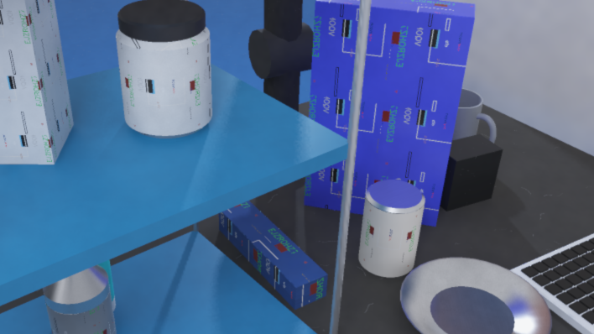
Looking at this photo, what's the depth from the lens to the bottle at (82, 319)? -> The bottle at (82, 319) is at a depth of 26.0 inches.
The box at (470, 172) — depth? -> The range from the camera to the box at (470, 172) is 38.7 inches.
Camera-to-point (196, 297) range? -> From the viewpoint of this photo, point (196, 297) is 31.4 inches away.
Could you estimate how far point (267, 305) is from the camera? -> As far as I can tell, point (267, 305) is 31.2 inches from the camera.
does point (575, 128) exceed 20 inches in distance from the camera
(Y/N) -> Y
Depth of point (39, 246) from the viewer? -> The camera depth at point (39, 246) is 18.1 inches.
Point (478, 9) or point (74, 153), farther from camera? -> Ranking point (478, 9) and point (74, 153) by depth, the farther comes out as point (478, 9).
